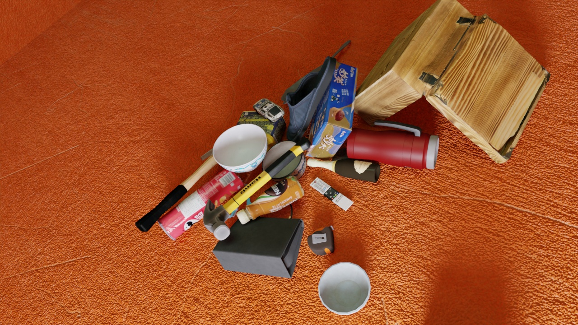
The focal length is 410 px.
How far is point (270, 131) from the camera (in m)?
1.13
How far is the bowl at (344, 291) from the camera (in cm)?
83.9
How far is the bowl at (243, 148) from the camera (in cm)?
107.5
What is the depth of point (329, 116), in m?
1.02
